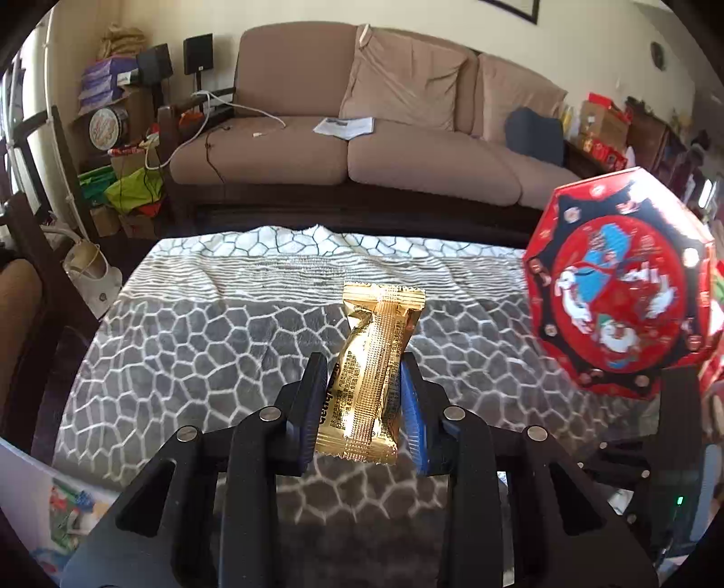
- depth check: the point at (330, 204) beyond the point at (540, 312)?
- yes
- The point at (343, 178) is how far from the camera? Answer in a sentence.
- Looking through the camera, the point at (343, 178) is about 823 mm away.
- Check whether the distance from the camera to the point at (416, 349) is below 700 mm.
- yes
